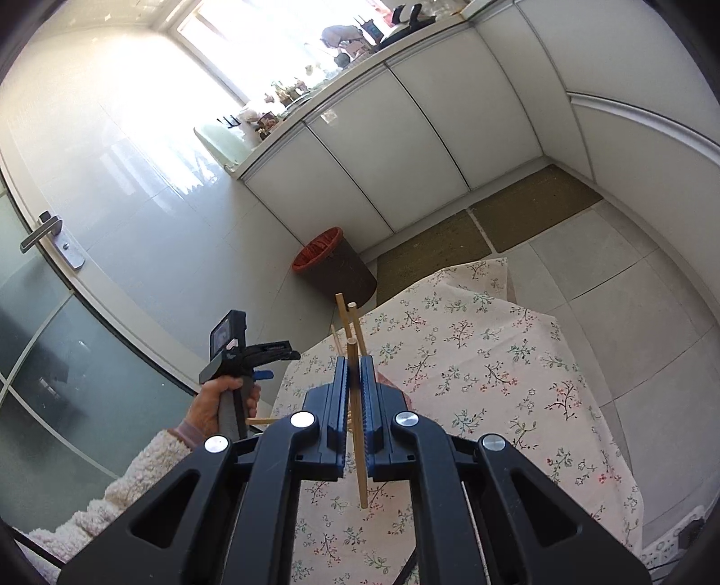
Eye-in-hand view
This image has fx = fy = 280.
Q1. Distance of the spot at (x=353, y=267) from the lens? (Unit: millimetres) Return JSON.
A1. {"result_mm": 1123}

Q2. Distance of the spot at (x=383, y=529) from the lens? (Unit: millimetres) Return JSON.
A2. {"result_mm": 278}

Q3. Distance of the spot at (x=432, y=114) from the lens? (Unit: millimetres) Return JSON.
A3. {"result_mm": 869}

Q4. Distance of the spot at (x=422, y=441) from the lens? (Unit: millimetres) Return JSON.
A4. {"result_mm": 65}

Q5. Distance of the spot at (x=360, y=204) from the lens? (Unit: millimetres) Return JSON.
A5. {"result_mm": 1175}

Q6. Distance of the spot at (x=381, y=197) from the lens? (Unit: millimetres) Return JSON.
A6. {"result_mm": 1141}

